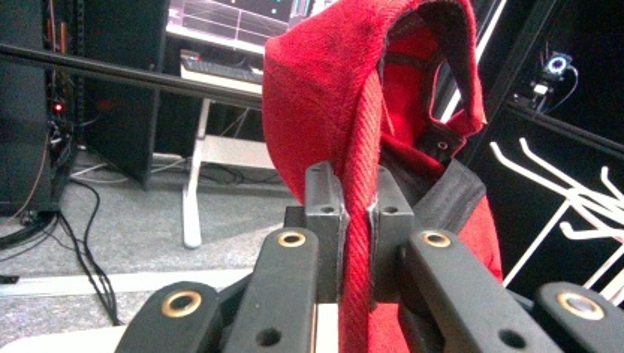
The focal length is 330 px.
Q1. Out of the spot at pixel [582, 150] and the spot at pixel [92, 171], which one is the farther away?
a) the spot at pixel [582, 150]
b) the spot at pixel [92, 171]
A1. b

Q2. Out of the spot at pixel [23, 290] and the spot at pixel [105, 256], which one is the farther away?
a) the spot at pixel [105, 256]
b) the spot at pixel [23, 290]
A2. a

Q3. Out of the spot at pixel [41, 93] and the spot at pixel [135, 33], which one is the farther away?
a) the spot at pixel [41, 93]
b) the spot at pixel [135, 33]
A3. b

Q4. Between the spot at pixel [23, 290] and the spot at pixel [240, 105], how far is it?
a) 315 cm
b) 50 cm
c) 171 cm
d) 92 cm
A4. d

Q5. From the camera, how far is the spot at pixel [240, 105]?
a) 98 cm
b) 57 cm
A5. a

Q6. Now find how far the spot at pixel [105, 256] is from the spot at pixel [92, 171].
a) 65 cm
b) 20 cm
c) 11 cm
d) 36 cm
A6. a

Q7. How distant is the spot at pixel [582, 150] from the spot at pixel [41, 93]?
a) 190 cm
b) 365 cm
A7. a

